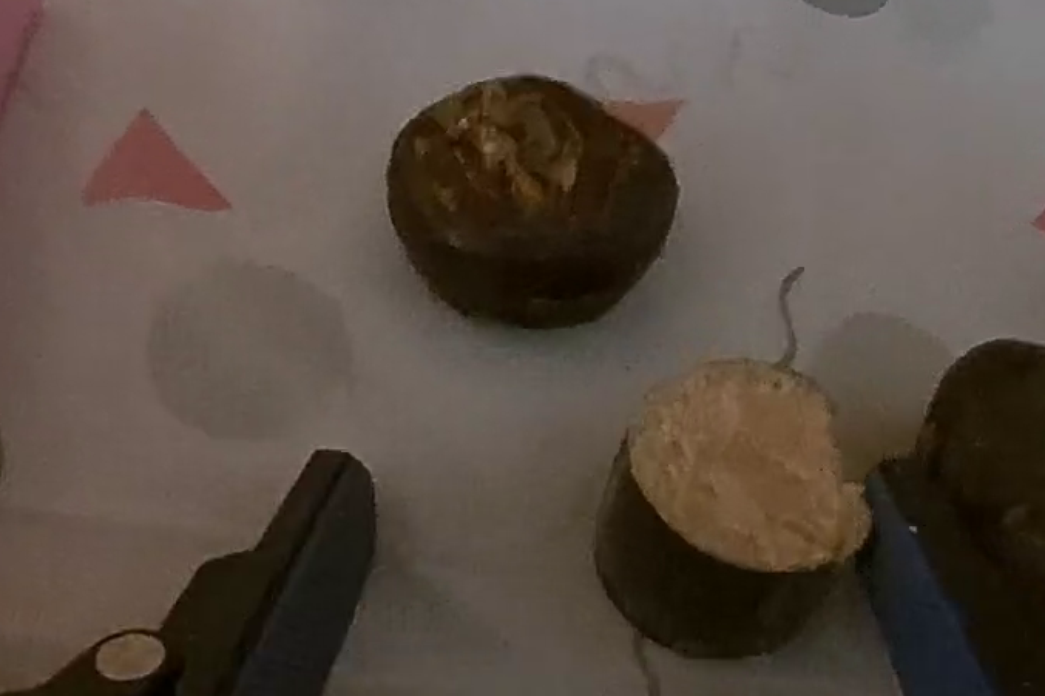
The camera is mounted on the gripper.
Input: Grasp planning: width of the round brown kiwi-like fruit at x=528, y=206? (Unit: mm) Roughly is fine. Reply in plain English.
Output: I'd say 43 mm.
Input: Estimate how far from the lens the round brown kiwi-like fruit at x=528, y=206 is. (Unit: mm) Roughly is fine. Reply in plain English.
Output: Roughly 135 mm from the viewpoint.
